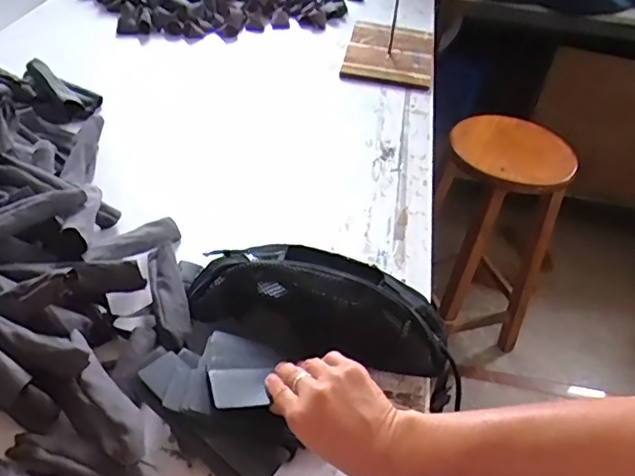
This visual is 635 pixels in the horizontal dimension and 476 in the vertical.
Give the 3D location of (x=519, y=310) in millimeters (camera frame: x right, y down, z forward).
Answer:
(551, 199, 1513)

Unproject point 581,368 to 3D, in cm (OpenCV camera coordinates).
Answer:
(74.1, 36.7, 155.3)

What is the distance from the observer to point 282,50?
121.5 centimetres

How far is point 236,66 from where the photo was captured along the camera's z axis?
1.192 meters

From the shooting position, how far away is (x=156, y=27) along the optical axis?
46.01 inches

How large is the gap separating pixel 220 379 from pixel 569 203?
66.25 inches

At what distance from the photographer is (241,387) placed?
1.664 feet

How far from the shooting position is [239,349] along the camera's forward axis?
546 millimetres

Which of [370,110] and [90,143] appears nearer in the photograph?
[90,143]

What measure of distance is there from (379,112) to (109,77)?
0.668 meters

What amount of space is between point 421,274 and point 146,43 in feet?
2.650

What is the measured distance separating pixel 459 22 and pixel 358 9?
15.17 inches

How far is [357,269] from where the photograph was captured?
0.565 metres

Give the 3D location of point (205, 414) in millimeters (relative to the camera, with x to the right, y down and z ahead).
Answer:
(-99, 155, 487)

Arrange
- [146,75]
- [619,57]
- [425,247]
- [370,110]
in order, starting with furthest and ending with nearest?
1. [619,57]
2. [146,75]
3. [370,110]
4. [425,247]

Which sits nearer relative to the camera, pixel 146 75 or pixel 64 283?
pixel 64 283

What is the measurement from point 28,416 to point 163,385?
0.119 metres

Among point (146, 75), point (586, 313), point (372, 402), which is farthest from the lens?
point (586, 313)

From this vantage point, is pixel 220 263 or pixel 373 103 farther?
pixel 373 103

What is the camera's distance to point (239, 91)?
1202 mm

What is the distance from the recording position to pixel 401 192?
0.840 metres

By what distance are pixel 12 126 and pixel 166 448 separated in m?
0.481

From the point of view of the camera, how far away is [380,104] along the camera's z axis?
1.019 meters
